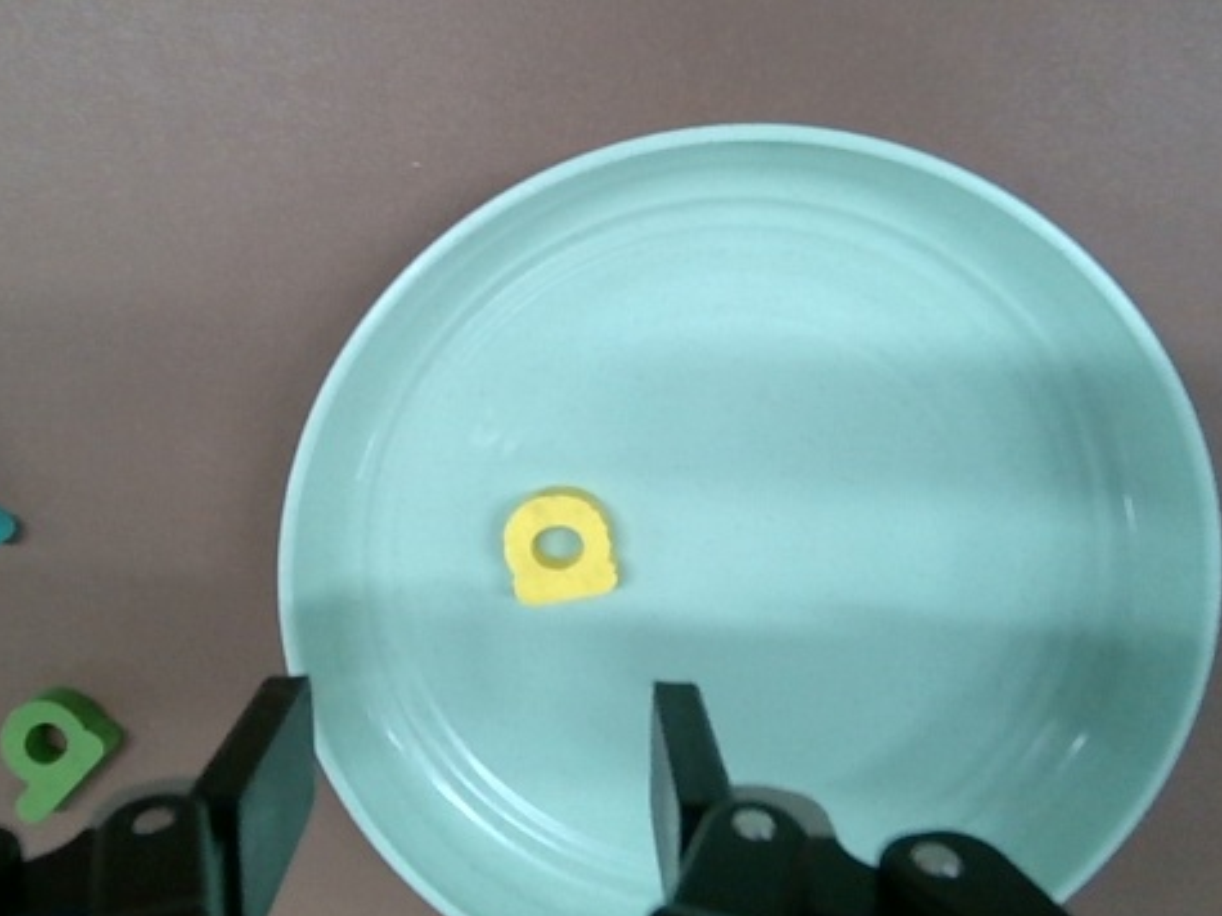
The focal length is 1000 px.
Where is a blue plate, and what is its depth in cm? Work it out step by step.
Pixel: (886, 443)
Endpoints: (284, 623), (1205, 450)
Span in pixels = √((1205 - 284)² + (623 - 450)²) = 937 px
Real span ≈ 19.4 cm
Distance from the camera = focal length × real span / span in pixels = 1000 × 19.4 / 937 = 20.7 cm
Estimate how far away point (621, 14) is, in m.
0.219
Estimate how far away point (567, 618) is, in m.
0.237
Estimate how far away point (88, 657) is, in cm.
25.1
